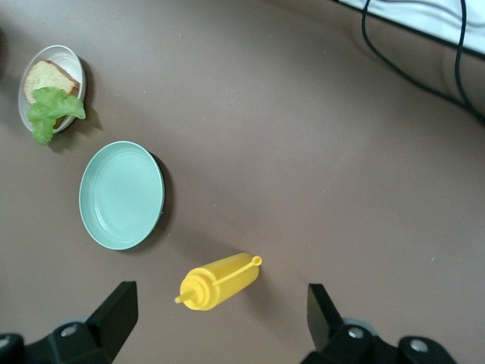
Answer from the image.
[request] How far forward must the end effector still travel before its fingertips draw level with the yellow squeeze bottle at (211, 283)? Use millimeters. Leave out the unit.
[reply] 155
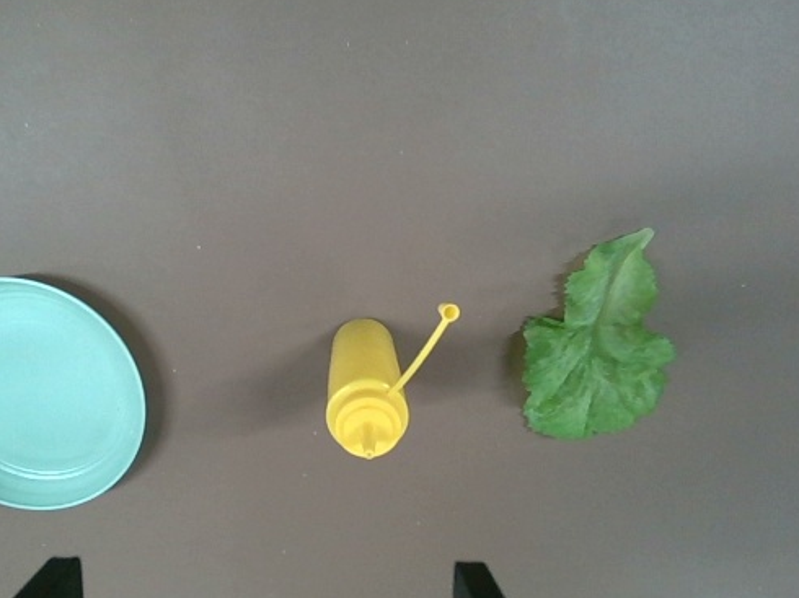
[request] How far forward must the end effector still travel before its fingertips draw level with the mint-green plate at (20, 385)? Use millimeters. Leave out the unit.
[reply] 353
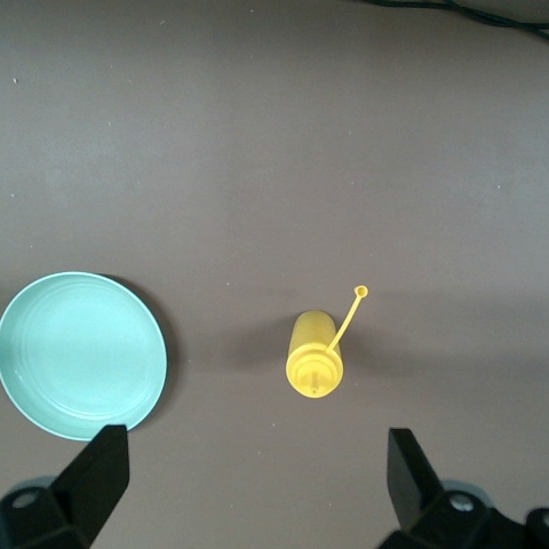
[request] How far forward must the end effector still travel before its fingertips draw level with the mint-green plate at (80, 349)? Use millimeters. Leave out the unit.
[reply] 352
